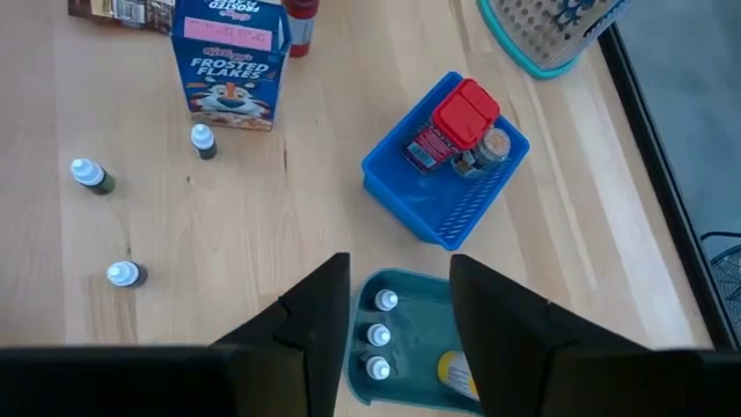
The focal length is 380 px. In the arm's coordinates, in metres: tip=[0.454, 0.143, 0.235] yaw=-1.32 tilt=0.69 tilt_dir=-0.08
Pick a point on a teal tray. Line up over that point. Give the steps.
Teal tray: at (420, 322)
Spot straight below the gripper: (309, 304)
Offset right in the image: about 0.106 m
Offset up in the image: about -0.016 m
Image right, in the arm's axes = (cos(yaw), sin(yaw)) = (cos(-1.32), sin(-1.32)) = (0.248, -0.969)
Image up, in the arm's axes = (-sin(yaw), cos(yaw)) = (0.969, 0.248)
Move = offset right * image right + offset up * image up = 0.106 * (0.248, -0.969) + (-0.016) * (0.969, 0.248) = (0.011, -0.107) m
Goal = tip + move = (0.454, 0.143) + (0.011, -0.107) = (0.465, 0.036) m
Length of the move = sqrt(0.011^2 + (-0.107)^2) = 0.108 m
Lined up to begin with (within 0.02 m)? 0.108 >= 0.02, so no
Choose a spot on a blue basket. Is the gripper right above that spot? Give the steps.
Blue basket: at (438, 202)
Spot straight below the gripper: (309, 304)
Offset right in the image: about 0.132 m
Offset up in the image: about 0.108 m
Image right, in the arm's axes = (cos(yaw), sin(yaw)) = (cos(-1.32), sin(-1.32)) = (0.248, -0.969)
Image up, in the arm's axes = (-sin(yaw), cos(yaw)) = (0.969, 0.248)
Move = offset right * image right + offset up * image up = 0.132 * (0.248, -0.969) + 0.108 * (0.969, 0.248) = (0.137, -0.101) m
Goal = tip + move = (0.454, 0.143) + (0.137, -0.101) = (0.591, 0.042) m
Length of the move = sqrt(0.137^2 + (-0.101)^2) = 0.170 m
Lined up (within 0.02 m)? 0.170 >= 0.02, so no
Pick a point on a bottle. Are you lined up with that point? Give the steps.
Bottle: at (90, 175)
Spot straight below the gripper: (309, 304)
Offset right in the image: about -0.174 m
Offset up in the image: about 0.091 m
Image right, in the arm's axes = (cos(yaw), sin(yaw)) = (cos(-1.32), sin(-1.32)) = (0.248, -0.969)
Image up, in the arm's axes = (-sin(yaw), cos(yaw)) = (0.969, 0.248)
Move = offset right * image right + offset up * image up = -0.174 * (0.248, -0.969) + 0.091 * (0.969, 0.248) = (0.045, 0.191) m
Goal = tip + move = (0.454, 0.143) + (0.045, 0.191) = (0.499, 0.334) m
Length of the move = sqrt(0.045^2 + 0.191^2) = 0.196 m
Lined up (within 0.02 m)? 0.196 >= 0.02, so no
